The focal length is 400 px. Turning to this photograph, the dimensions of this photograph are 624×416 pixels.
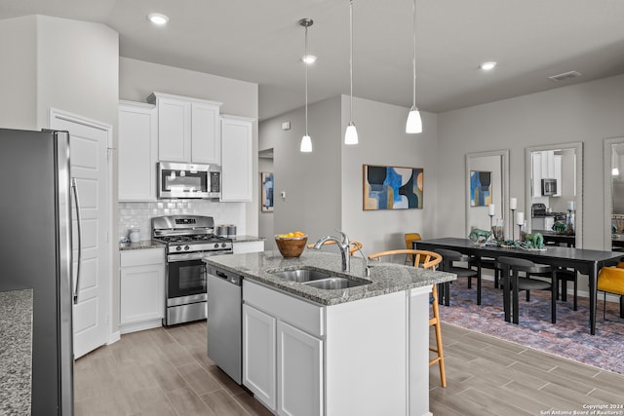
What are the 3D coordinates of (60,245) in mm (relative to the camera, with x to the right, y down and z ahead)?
(-1268, 192, 2041)

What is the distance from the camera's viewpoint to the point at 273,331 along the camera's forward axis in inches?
90.4

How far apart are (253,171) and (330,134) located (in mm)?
1603

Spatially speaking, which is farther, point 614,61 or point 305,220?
point 305,220

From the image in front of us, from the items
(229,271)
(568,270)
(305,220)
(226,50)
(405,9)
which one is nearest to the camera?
(229,271)

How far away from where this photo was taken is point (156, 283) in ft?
13.3

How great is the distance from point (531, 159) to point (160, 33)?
17.1ft

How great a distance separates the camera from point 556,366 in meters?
3.16

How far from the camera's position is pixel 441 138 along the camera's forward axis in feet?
23.6

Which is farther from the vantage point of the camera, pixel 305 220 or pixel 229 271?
pixel 305 220

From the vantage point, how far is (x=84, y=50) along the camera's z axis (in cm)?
344

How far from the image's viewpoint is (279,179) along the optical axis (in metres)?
7.21

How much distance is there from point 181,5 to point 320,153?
3.39m

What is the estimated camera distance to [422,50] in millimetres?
4199

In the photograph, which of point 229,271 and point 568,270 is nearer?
point 229,271

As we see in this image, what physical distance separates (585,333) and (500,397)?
1837mm

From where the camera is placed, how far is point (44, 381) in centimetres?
200

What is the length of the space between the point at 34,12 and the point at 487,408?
14.1 feet

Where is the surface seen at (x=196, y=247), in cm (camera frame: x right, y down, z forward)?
(-119, 41, 414)

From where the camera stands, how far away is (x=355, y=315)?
2.02m

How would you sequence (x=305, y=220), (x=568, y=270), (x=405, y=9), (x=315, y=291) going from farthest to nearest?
(x=305, y=220) > (x=568, y=270) > (x=405, y=9) > (x=315, y=291)

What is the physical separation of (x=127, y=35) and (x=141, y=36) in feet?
0.42

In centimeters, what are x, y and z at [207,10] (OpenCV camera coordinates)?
(-85, -161, 329)
